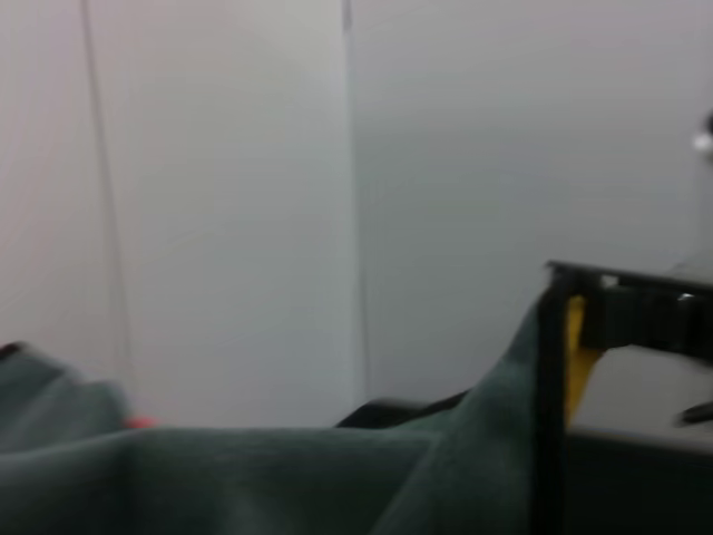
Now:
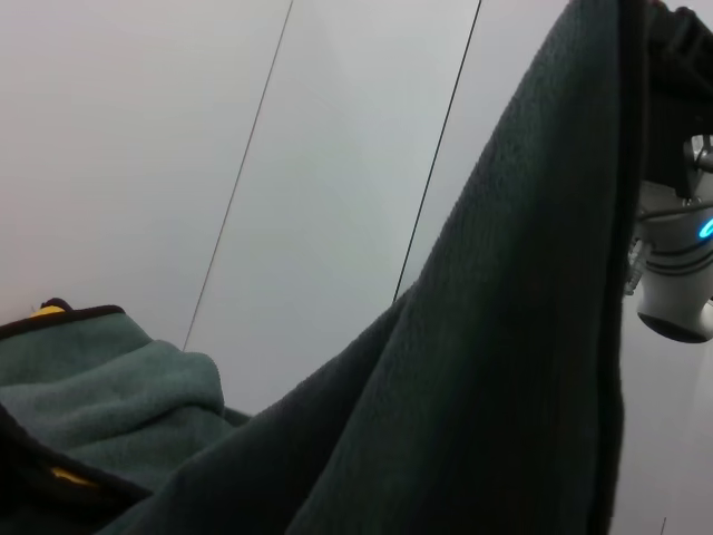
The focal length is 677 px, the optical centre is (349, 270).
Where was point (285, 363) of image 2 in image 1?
[228, 306]
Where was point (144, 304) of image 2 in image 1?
[30, 330]
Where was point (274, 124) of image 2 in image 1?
[96, 63]
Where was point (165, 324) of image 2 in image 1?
[67, 337]
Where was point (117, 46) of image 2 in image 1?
out of view
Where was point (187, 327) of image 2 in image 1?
[95, 326]
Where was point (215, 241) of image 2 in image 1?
[84, 226]
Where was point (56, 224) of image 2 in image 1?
out of view
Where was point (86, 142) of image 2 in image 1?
out of view
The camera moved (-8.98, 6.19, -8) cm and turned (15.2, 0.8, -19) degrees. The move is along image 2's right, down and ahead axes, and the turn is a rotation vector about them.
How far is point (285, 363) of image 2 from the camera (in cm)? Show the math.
Same point in image 1: (228, 306)
Lens distortion: small
With the camera's turn undone = (228, 306) rotated by (-15.2, -0.8, 19) degrees = (177, 444)
Disparity in x = 177 - 285 = -108 px
Pixels from centre = 177 - 349 = -172 px
Depth = (focal length × move right - pixels from centre × move ahead) / disparity = (677 × (-8.98) - (-172) × (-8)) / (-108) = (-6079.46 - 1376) / (-108) = -7455.46 / (-108) = 69.0 cm
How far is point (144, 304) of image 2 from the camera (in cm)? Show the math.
Same point in image 1: (30, 330)
Lens distortion: small
With the camera's turn undone = (30, 330) rotated by (-15.2, -0.8, 19) degrees = (-27, 400)
Disparity in x = -27 - 144 = -171 px
Pixels from centre = -27 - 349 = -376 px
Depth = (focal length × move right - pixels from centre × move ahead) / disparity = (677 × (-8.98) - (-376) × (-8)) / (-171) = (-6079.46 - 3008) / (-171) = -9087.46 / (-171) = 53.1 cm
